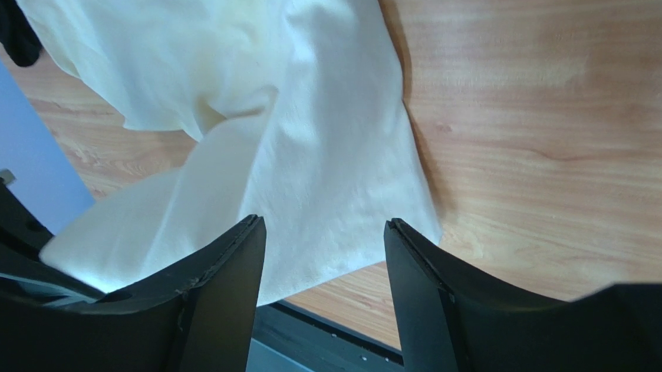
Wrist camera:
The cloth seen at (241, 55) is located 180 millimetres from the end effector's fingertips.
